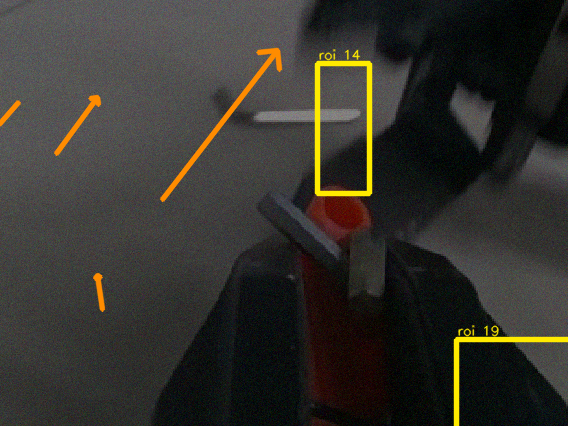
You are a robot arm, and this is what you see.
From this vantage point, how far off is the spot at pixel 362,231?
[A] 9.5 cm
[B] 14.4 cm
[A] 9.5 cm
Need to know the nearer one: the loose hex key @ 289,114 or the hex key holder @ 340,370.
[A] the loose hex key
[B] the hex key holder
[B] the hex key holder
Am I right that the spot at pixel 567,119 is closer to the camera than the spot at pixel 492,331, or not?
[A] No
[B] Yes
[A] No
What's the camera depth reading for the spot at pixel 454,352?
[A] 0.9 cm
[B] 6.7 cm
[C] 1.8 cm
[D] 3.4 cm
[B] 6.7 cm
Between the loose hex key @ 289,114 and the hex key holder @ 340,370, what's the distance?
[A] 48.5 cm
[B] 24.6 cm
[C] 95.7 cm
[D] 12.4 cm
[B] 24.6 cm
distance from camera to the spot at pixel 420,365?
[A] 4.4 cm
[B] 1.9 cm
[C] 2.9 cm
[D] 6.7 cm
[D] 6.7 cm
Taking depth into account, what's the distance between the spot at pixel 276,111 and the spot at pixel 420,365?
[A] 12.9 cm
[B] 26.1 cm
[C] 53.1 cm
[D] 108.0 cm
[B] 26.1 cm
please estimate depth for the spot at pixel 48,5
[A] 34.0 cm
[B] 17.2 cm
[A] 34.0 cm
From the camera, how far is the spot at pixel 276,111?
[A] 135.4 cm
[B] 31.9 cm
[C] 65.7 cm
[B] 31.9 cm
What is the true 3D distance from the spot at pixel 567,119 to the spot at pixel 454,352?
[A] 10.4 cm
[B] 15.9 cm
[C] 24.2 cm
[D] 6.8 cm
[A] 10.4 cm
